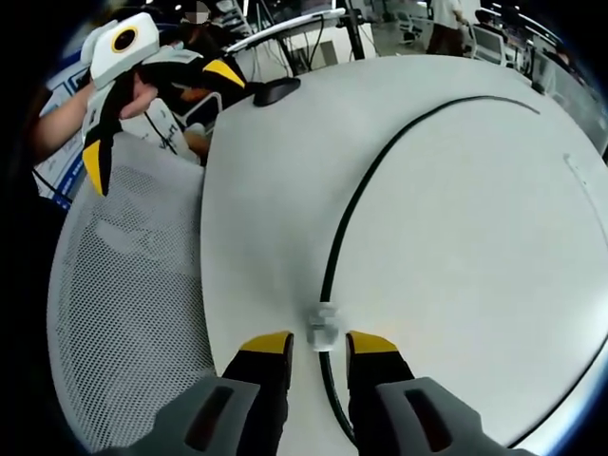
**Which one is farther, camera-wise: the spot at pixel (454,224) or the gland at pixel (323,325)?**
the spot at pixel (454,224)

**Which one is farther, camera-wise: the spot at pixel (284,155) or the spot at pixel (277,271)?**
the spot at pixel (284,155)

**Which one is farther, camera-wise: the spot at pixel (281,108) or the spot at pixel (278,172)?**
the spot at pixel (281,108)

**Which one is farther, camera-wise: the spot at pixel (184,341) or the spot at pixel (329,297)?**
the spot at pixel (184,341)

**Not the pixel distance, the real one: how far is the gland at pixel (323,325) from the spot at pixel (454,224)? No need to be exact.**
12cm

